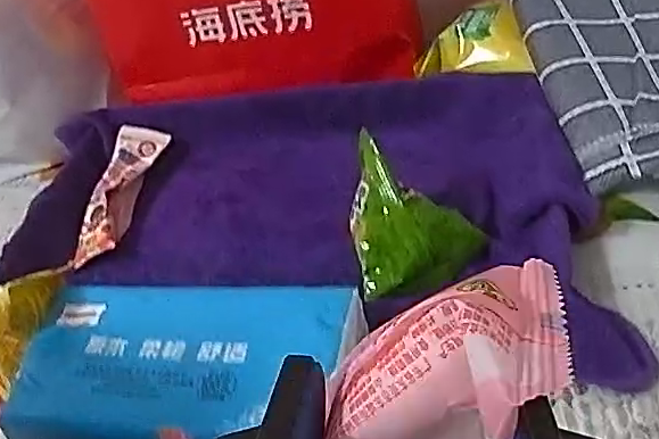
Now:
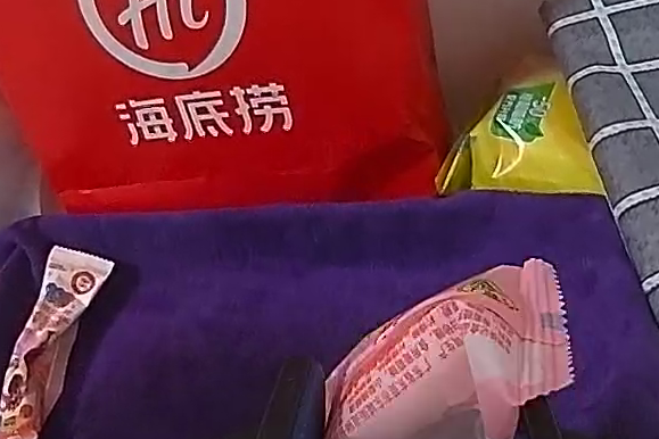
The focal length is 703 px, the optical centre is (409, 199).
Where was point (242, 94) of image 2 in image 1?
[277, 3]
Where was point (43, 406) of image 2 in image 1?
[118, 230]
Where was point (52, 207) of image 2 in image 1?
[119, 101]
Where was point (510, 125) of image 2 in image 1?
[468, 30]
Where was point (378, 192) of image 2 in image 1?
[372, 78]
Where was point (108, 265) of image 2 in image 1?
[166, 137]
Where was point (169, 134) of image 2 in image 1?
[219, 36]
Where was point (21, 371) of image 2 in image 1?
[101, 202]
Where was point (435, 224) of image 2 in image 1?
[415, 98]
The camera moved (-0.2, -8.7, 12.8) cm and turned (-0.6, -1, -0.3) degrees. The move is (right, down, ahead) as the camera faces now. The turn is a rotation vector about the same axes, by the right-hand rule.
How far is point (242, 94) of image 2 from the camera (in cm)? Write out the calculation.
Same point in image 1: (277, 3)
Lens distortion: too large to triangulate
Estimated depth ≈ 32.6 cm
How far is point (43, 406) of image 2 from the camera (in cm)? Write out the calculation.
Same point in image 1: (118, 230)
Lens distortion: too large to triangulate
Estimated depth ≈ 29.8 cm
